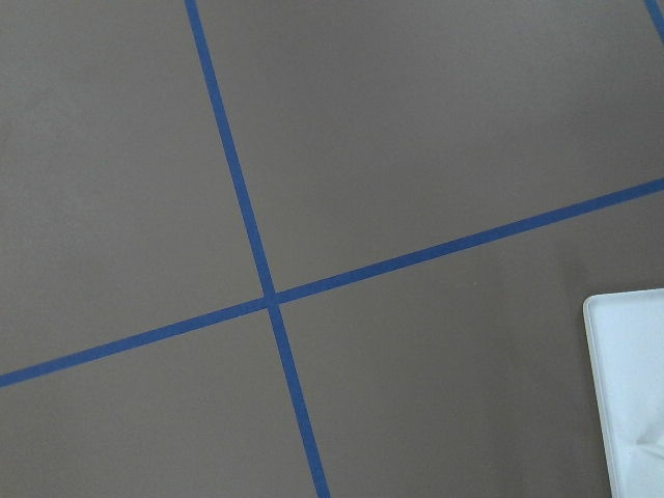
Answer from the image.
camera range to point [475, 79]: 17 inches
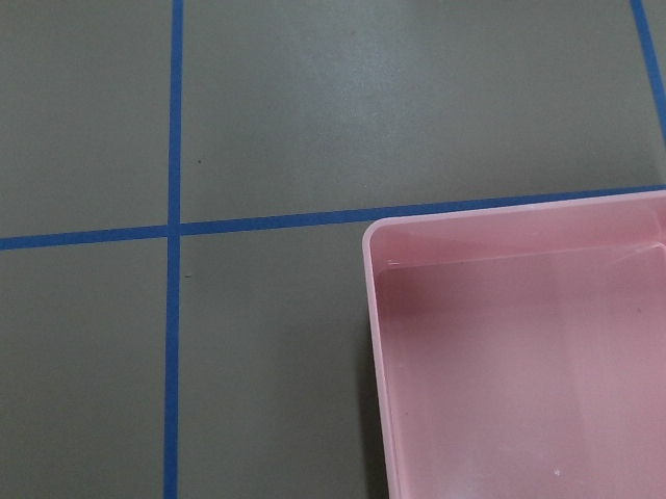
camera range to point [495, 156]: 15 inches
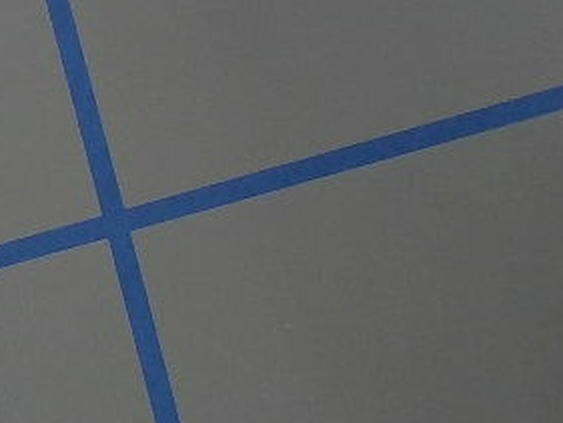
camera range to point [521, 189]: 16 inches
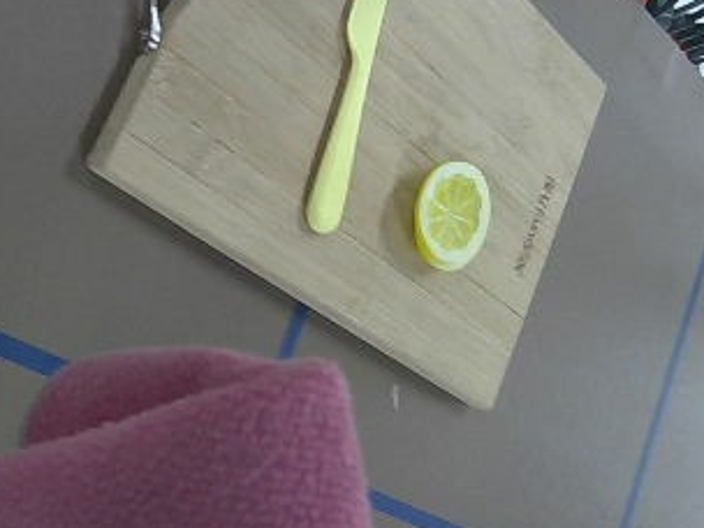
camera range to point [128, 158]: 19 inches
